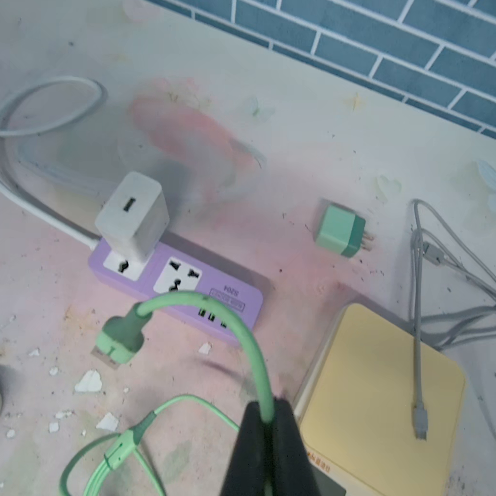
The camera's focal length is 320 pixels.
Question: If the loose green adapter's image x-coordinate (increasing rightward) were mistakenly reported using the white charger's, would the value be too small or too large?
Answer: too small

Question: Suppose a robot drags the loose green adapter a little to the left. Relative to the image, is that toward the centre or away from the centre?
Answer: toward the centre

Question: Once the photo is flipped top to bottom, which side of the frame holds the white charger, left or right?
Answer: left

